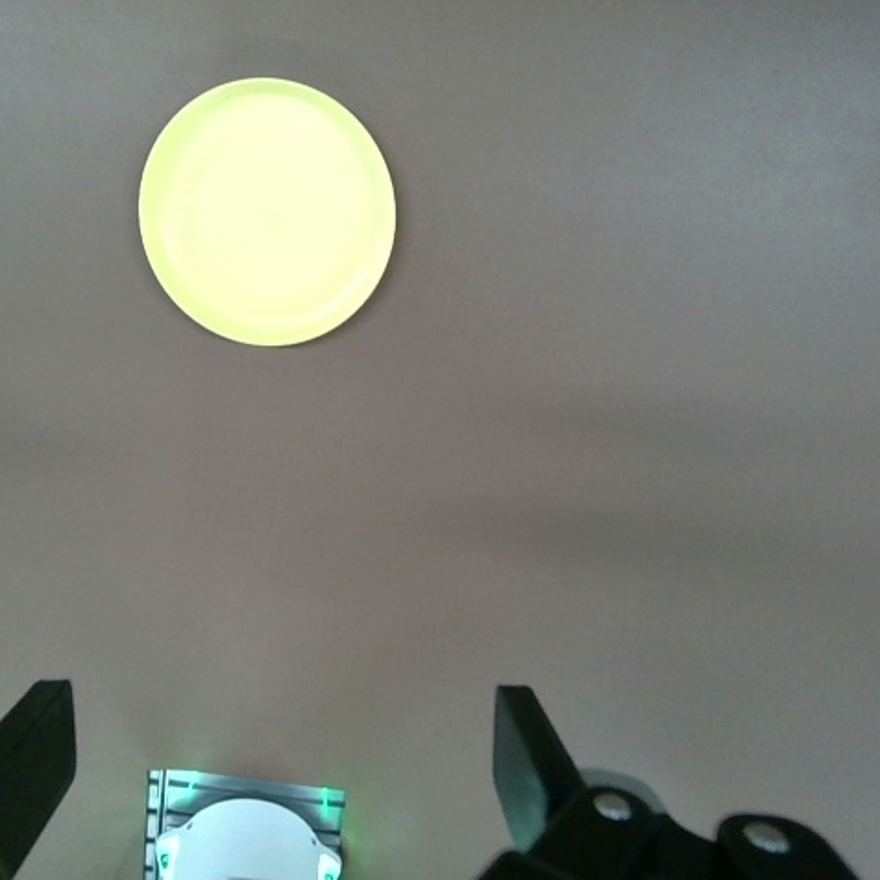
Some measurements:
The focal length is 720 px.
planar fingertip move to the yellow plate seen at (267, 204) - 38 mm to the left, then 191 mm up
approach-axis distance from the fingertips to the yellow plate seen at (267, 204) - 384 mm
